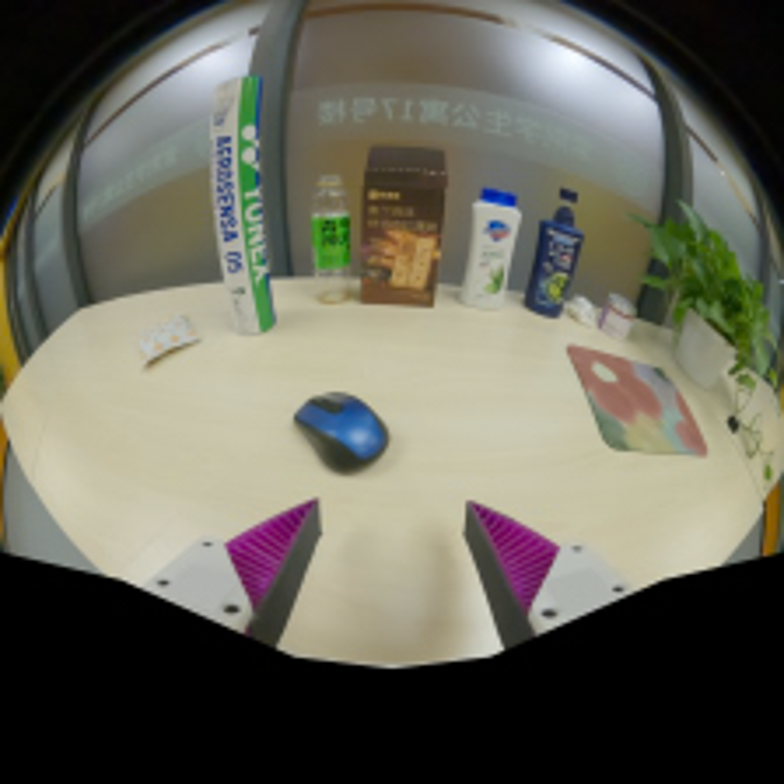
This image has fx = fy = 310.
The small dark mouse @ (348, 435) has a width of 2 inches.
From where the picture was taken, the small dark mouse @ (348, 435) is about 9 inches away.
